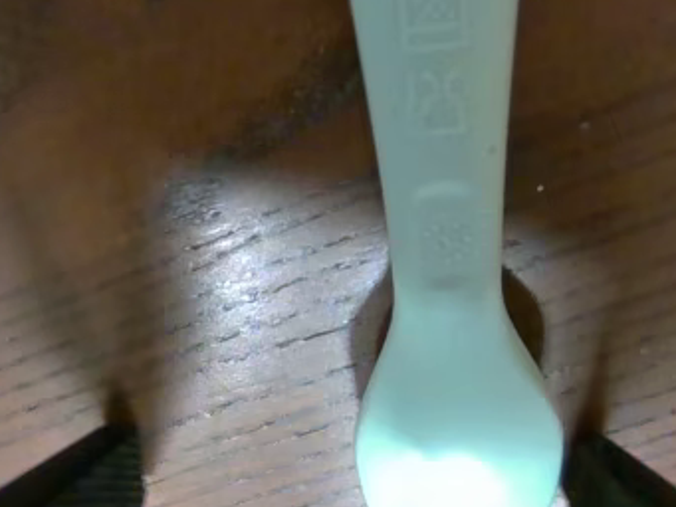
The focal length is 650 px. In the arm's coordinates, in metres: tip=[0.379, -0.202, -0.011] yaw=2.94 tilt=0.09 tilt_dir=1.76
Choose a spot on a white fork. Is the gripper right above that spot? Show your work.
White fork: at (458, 438)
Where the gripper would land: (347, 469)
Error right in the image ≈ 0.013 m
Error up in the image ≈ 0.017 m
Image right, in the arm's axes = (cos(yaw), sin(yaw)) = (cos(2.94), sin(2.94)) = (-0.980, 0.200)
Image up, in the arm's axes = (-sin(yaw), cos(yaw)) = (-0.200, -0.980)
Move = error right * image right + error up * image up = 0.013 * (-0.980, 0.200) + 0.017 * (-0.200, -0.980) = (-0.016, -0.014) m
Goal = tip + move = (0.379, -0.202) + (-0.016, -0.014) = (0.363, -0.216) m
Distance to move = sqrt((-0.016)^2 + (-0.014)^2) = 0.021 m
Lined up (within 0.02 m)? 0.021 >= 0.02, so no
